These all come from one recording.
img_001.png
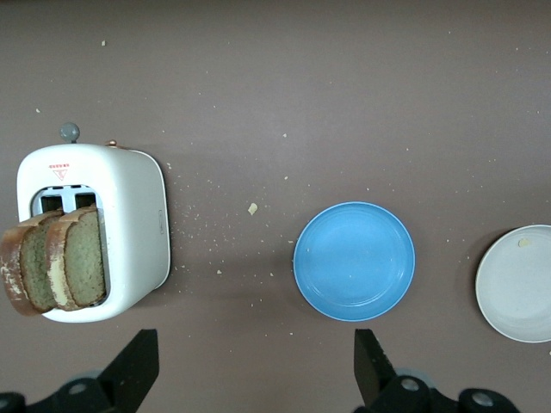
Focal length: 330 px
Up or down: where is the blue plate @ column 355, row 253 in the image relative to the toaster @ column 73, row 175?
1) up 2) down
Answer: 2
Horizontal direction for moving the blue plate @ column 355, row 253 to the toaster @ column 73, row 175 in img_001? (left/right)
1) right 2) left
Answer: 2
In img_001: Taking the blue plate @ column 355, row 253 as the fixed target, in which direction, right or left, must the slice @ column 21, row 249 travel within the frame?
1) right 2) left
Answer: 1
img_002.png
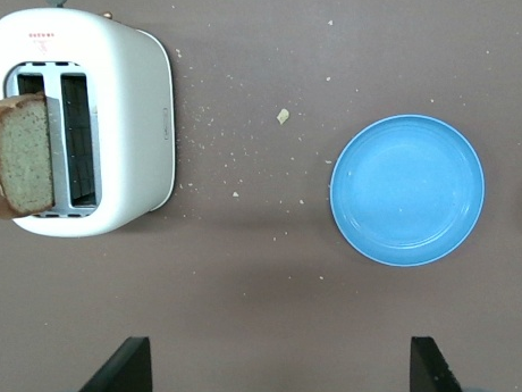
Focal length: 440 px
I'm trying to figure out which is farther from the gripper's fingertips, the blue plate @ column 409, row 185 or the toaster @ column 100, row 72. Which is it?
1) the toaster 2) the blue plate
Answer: 2
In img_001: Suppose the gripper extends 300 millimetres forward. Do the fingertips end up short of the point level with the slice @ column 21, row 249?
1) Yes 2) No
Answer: 2
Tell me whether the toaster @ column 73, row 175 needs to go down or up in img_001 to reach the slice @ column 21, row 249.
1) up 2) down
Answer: 2
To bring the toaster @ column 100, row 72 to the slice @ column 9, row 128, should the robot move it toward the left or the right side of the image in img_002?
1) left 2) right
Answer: 1
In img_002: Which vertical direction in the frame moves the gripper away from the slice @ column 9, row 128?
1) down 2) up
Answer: 1
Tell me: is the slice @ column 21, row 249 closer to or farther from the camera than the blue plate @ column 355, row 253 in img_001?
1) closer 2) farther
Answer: 1
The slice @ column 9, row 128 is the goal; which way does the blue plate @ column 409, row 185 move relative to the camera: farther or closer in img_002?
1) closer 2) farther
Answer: 1
